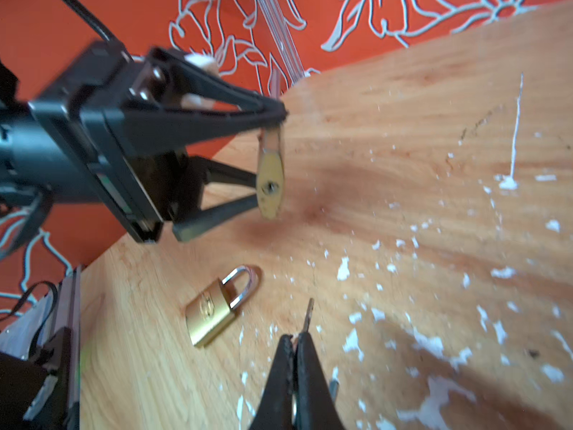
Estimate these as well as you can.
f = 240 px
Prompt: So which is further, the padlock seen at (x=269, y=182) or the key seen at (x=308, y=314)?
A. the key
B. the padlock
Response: A

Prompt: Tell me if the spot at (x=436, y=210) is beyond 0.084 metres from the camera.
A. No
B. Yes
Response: B

